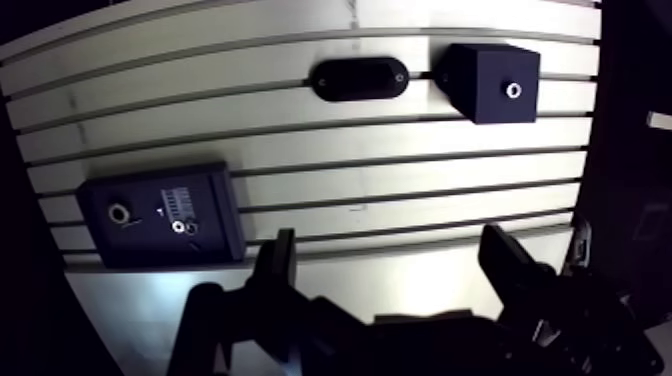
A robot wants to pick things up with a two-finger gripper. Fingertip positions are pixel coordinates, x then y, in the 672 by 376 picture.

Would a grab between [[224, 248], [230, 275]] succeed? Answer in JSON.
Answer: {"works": false, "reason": "slips"}

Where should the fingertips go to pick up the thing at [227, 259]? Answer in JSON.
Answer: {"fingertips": [[170, 252], [179, 277]]}

